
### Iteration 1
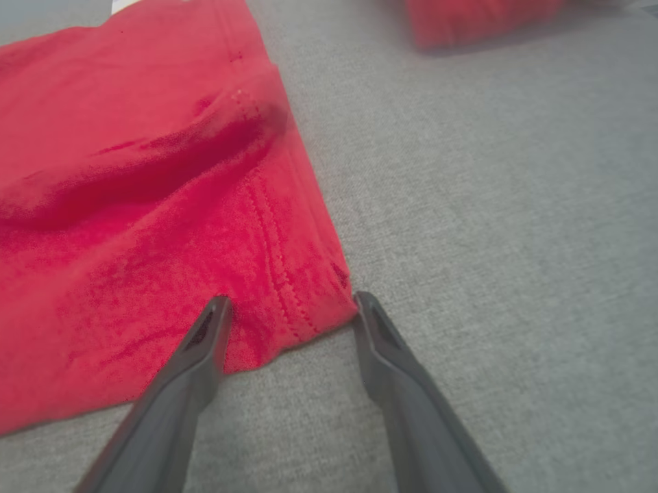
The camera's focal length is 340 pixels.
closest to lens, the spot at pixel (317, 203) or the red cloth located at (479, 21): spot at pixel (317, 203)
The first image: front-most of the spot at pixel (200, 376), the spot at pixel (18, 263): spot at pixel (200, 376)

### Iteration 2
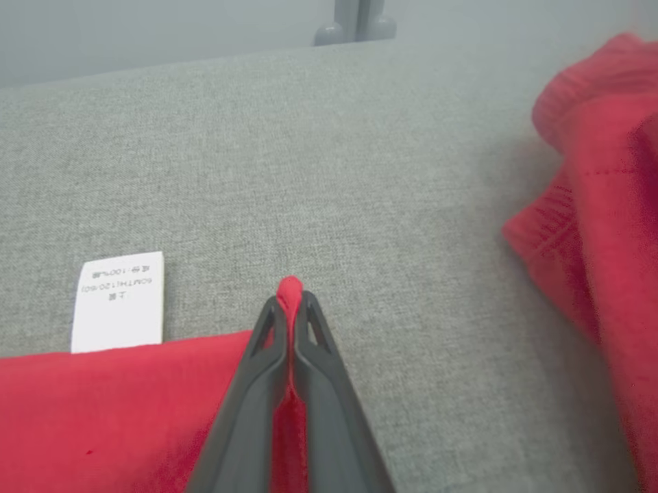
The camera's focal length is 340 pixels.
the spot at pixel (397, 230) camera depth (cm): 13

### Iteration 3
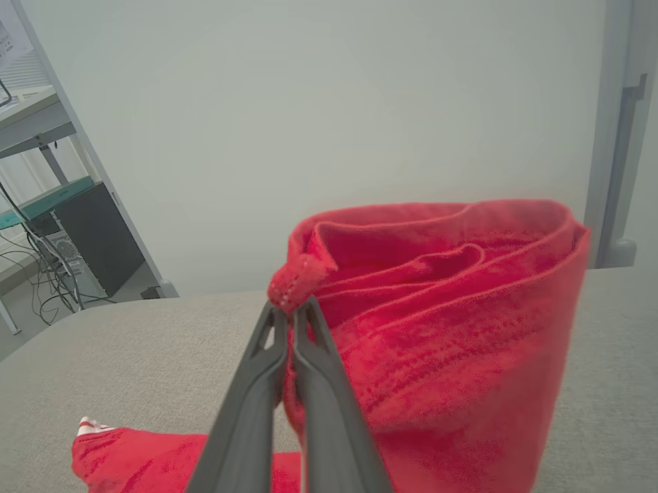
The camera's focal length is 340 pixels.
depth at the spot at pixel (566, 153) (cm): 59
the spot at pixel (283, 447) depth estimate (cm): 24
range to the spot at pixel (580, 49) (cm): 52
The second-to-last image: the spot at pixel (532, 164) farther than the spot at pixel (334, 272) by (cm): 4

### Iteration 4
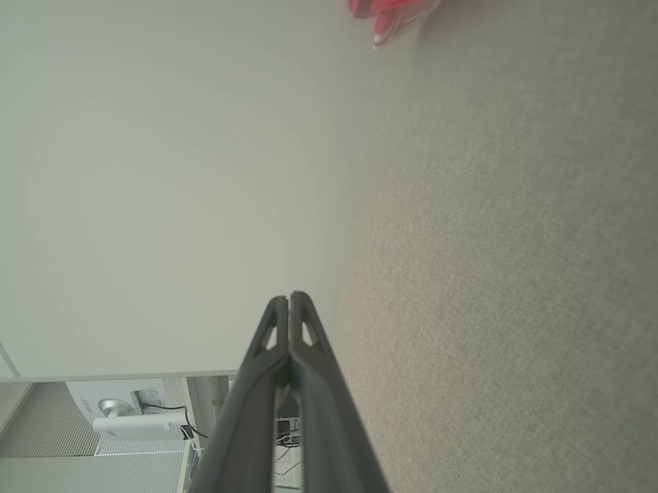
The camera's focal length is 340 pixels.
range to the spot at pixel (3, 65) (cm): 56
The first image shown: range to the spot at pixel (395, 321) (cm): 10
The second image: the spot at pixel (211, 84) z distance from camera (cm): 19
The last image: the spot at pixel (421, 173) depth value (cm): 26
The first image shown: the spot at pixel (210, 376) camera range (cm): 8
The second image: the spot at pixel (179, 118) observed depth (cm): 17
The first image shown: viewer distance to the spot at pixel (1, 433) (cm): 8
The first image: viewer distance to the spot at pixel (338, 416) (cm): 9
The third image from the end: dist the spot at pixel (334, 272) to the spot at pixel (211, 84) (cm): 14
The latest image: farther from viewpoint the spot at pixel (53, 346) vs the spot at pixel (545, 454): spot at pixel (53, 346)
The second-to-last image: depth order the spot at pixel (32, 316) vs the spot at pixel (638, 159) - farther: spot at pixel (32, 316)
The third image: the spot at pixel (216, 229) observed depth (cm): 79
